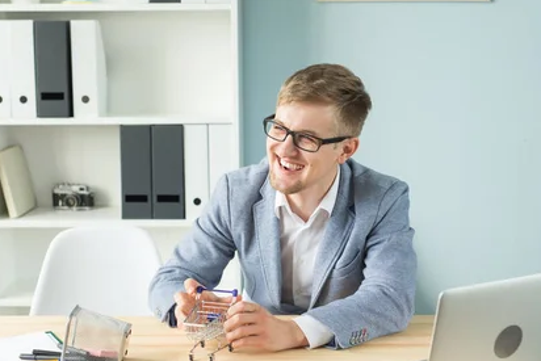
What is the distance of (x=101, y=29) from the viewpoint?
10.3 ft

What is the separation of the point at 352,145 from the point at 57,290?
91cm

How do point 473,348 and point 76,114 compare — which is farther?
point 76,114

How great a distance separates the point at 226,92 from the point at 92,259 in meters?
0.96

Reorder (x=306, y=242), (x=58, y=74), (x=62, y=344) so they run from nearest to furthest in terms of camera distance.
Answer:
(x=62, y=344), (x=306, y=242), (x=58, y=74)

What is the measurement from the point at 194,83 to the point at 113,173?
1.42 ft

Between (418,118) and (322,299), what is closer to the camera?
(322,299)

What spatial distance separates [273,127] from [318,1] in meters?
1.29

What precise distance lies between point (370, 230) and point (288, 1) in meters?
1.37

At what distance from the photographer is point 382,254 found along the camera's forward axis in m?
2.00

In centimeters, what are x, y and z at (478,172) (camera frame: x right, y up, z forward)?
(75, 3, 325)

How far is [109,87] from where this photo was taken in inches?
125

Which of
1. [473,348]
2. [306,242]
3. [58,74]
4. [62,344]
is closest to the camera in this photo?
[473,348]

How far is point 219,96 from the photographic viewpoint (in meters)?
3.18

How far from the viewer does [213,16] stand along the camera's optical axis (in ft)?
10.3

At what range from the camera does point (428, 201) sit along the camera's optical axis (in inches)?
129

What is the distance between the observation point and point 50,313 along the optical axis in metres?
2.42

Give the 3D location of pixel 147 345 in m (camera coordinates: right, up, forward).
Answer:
(-0.25, -0.33, 1.82)

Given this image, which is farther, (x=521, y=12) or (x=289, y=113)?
(x=521, y=12)

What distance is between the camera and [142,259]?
2.44 m

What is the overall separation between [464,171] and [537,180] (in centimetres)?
27

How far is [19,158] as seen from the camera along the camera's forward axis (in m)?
3.11

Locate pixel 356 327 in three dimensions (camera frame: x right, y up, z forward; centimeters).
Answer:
(17, -30, 181)
